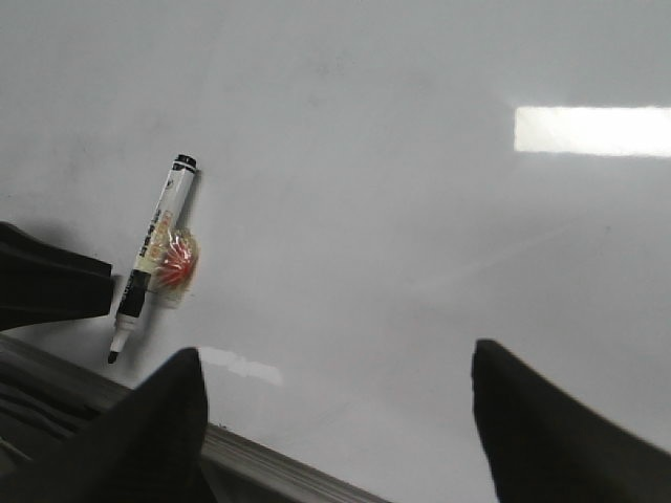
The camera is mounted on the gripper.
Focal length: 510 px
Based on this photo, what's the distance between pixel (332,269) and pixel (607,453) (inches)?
The real-world distance between pixel (332,269) and pixel (607,453) is approximately 9.3 in.
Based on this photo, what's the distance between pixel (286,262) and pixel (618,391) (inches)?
The real-world distance between pixel (286,262) and pixel (618,391) is approximately 7.3 in.
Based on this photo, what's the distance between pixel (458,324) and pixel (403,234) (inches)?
The real-world distance between pixel (458,324) and pixel (403,234) is approximately 2.3 in.
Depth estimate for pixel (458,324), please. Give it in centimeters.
Pixel (458,324) lies at roughly 27.1 cm from the camera.
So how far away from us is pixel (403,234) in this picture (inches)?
The camera sees pixel (403,234) at a depth of 11.5 in.
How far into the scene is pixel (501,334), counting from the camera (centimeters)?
Relative to the camera, pixel (501,334) sits at a depth of 26.2 cm.
